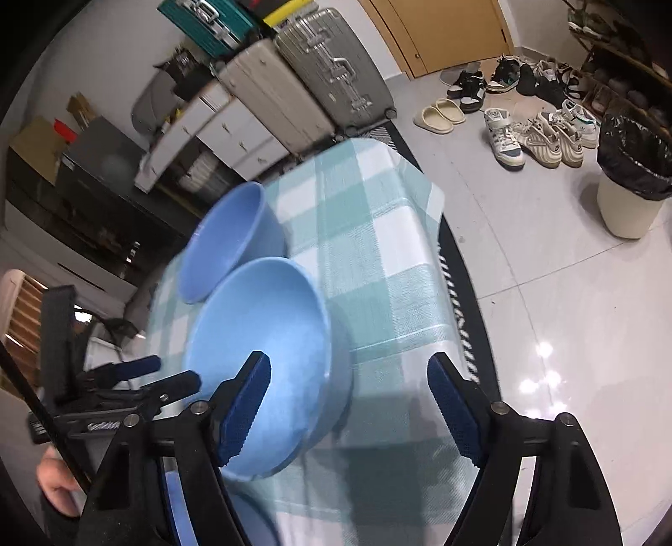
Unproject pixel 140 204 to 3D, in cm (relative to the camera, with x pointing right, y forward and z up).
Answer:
(-148.8, 134.1, 62.5)

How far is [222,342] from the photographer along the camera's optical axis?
0.23m

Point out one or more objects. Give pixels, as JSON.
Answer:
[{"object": "lined bin", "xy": [630, 189]}]

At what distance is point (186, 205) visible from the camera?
1.57m

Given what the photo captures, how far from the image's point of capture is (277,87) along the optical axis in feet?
3.07

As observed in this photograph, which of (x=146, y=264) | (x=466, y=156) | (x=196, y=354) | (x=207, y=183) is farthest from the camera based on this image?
(x=146, y=264)

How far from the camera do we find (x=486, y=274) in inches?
24.87

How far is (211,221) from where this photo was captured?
32.9cm

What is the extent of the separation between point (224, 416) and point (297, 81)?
138.3 centimetres

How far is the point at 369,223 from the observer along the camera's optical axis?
0.28m

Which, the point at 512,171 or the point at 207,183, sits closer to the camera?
the point at 512,171

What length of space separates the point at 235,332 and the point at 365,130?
1.35 m

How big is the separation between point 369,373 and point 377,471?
0.09 meters

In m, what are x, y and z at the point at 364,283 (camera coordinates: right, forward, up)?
(0.017, 0.250, 0.007)

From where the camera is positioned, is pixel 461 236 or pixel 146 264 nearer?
pixel 461 236

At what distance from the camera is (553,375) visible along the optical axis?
0.44 metres

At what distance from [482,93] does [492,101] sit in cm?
6.4

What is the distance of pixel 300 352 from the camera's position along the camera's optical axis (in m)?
0.25
